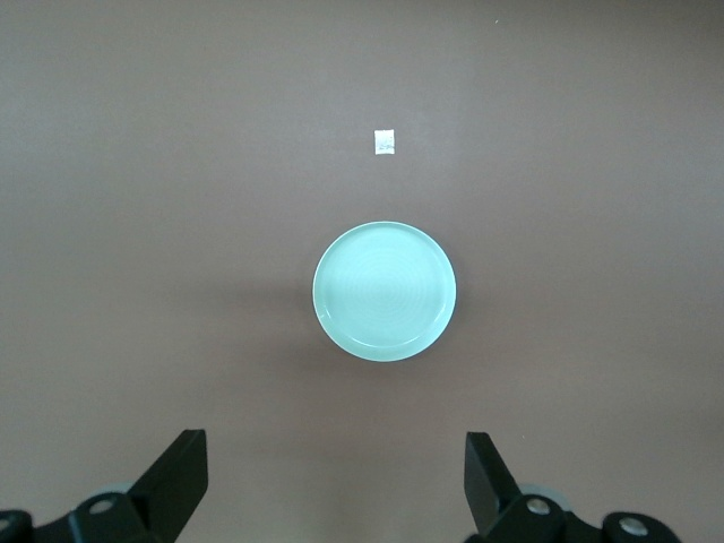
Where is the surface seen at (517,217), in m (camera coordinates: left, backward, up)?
(-0.196, -0.566, 0.076)

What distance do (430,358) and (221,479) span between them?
349 mm

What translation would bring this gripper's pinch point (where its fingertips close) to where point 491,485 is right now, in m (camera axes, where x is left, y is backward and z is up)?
(-0.044, 0.048, 0.006)

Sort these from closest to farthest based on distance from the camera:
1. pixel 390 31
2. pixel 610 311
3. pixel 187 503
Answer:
pixel 187 503
pixel 390 31
pixel 610 311

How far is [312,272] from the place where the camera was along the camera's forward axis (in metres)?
0.578

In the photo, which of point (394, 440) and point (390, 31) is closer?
point (390, 31)

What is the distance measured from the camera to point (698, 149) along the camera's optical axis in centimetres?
55.1

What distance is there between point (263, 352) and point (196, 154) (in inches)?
10.69

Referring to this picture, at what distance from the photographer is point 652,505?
0.635 m

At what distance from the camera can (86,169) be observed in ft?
1.814

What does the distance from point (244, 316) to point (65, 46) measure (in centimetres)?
39.4

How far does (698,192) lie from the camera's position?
56.0 centimetres

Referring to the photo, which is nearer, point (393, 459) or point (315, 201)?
point (315, 201)

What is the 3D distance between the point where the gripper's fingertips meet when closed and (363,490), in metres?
0.528

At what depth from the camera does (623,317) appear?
588 millimetres

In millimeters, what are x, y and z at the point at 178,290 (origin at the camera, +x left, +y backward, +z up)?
(249, -581, -18)

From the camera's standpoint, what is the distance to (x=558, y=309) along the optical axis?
587 mm

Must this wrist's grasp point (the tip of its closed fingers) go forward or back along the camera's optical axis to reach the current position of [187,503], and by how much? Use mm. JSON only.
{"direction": "back", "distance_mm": 30}

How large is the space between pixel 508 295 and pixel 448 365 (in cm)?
12.5

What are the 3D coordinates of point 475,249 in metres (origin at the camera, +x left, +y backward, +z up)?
(-0.144, -0.573, 0.035)

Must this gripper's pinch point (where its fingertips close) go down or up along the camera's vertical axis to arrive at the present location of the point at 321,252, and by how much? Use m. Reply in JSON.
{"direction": "up", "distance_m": 0.093}

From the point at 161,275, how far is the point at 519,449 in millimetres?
551

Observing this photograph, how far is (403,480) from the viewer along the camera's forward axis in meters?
0.629

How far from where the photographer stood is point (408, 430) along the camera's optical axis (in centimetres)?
61.6

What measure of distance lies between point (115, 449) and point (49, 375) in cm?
13.9

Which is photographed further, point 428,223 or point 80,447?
point 80,447

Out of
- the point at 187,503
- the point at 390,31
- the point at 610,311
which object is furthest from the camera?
the point at 610,311
